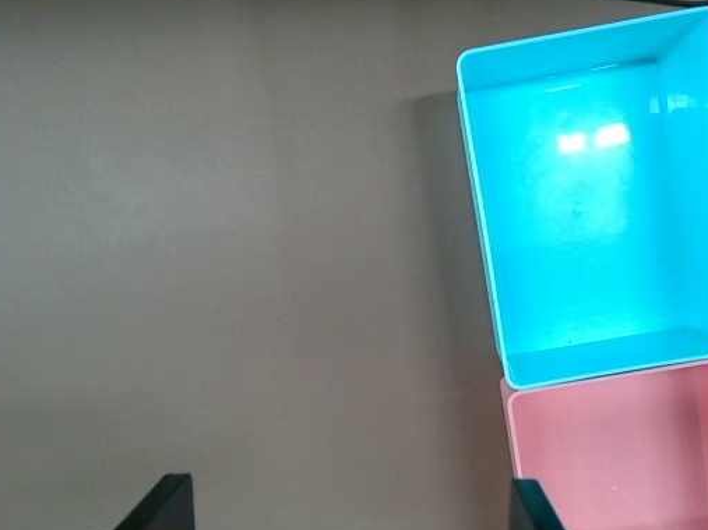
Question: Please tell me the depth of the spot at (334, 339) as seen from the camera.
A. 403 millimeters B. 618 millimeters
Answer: B.

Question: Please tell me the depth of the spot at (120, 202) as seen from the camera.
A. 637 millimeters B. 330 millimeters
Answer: A.

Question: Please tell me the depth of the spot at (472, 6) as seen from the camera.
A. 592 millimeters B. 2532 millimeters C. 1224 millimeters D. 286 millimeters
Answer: A.

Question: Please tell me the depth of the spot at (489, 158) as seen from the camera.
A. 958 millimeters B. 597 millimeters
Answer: B.

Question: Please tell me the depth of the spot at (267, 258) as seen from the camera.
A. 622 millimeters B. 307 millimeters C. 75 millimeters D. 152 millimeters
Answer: A.

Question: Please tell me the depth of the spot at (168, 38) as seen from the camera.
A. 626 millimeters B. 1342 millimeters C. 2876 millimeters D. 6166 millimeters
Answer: A.

